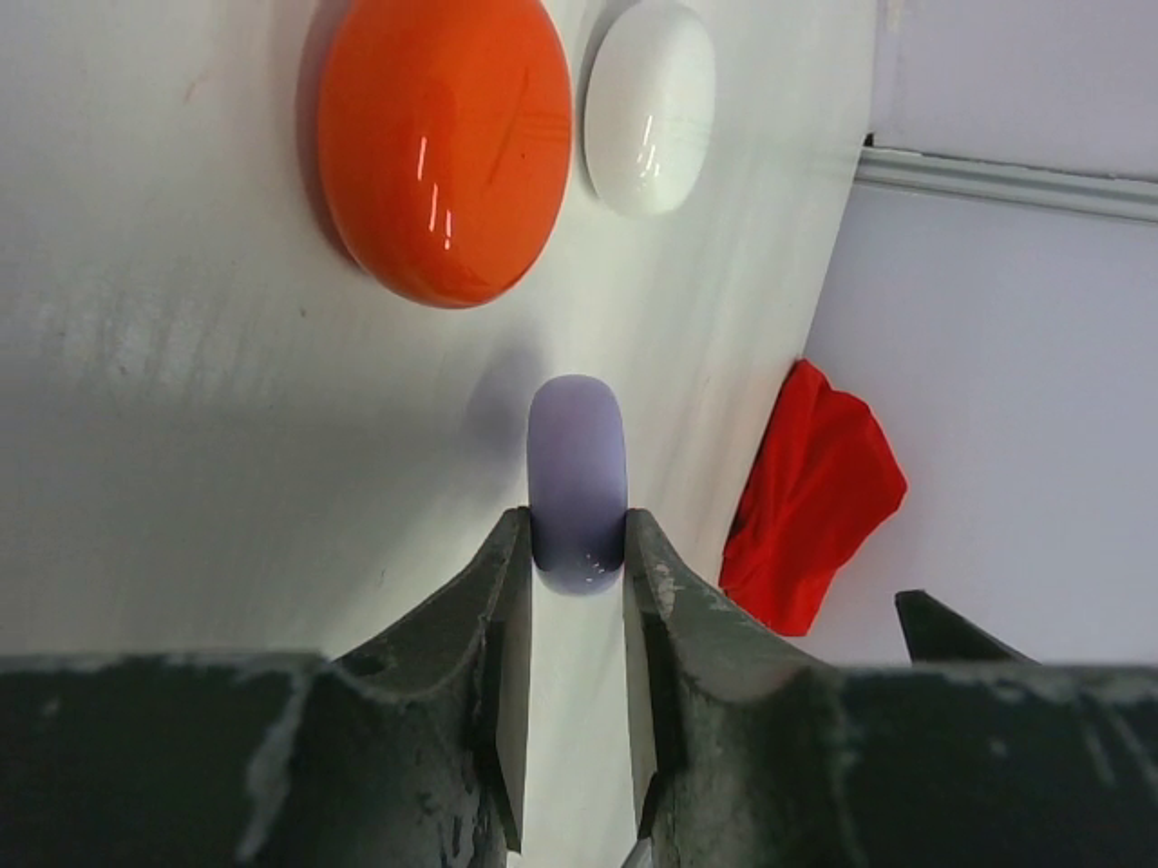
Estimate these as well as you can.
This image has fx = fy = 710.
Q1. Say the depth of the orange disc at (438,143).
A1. 8.7 centimetres

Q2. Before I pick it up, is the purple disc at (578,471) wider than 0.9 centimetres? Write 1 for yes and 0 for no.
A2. 1

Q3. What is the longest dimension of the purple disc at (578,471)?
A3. 4.4 centimetres

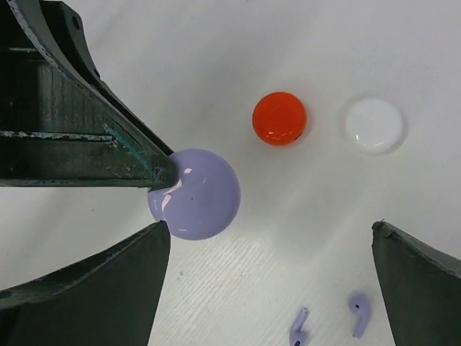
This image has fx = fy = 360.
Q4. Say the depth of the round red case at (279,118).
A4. 31.4 centimetres

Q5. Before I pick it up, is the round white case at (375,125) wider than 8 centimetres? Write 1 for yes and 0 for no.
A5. 0

